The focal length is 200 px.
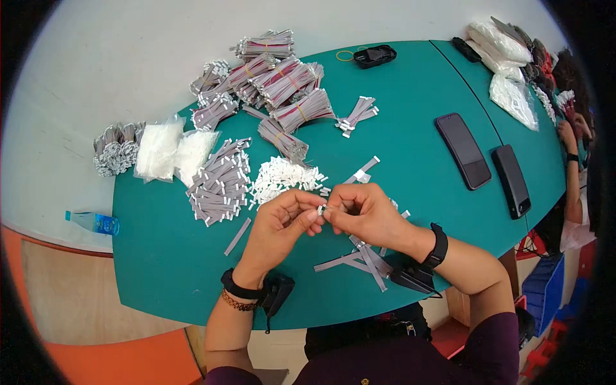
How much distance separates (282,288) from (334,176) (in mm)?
205

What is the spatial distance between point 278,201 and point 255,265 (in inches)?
3.41

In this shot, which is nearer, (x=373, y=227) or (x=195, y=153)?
(x=373, y=227)

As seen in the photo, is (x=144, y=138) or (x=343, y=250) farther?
(x=144, y=138)

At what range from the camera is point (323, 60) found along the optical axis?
42.6cm

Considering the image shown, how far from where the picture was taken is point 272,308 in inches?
10.55

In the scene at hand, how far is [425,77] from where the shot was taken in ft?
1.135

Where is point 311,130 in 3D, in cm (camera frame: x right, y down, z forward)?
(2.0, -10.9, 36.8)

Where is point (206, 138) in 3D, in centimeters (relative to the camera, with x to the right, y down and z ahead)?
(-21.2, -11.1, 40.0)

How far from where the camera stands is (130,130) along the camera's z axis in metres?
0.450

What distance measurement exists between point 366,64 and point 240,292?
1.717 feet

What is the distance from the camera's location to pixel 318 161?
0.355 meters

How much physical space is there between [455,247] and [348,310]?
203 millimetres

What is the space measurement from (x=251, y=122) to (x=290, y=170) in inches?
6.35

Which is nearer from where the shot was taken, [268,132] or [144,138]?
[268,132]

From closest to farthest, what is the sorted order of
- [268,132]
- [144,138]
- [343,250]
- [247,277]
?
[247,277] → [343,250] → [268,132] → [144,138]

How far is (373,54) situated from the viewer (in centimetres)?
37.8

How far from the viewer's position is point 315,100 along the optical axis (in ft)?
0.978

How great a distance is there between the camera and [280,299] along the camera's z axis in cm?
26.8

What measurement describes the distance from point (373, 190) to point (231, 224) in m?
0.269

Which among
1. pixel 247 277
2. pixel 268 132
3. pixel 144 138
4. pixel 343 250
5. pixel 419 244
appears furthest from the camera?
pixel 144 138

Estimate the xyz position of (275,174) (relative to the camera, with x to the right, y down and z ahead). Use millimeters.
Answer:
(-47, -23, 359)

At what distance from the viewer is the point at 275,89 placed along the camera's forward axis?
1.016 feet
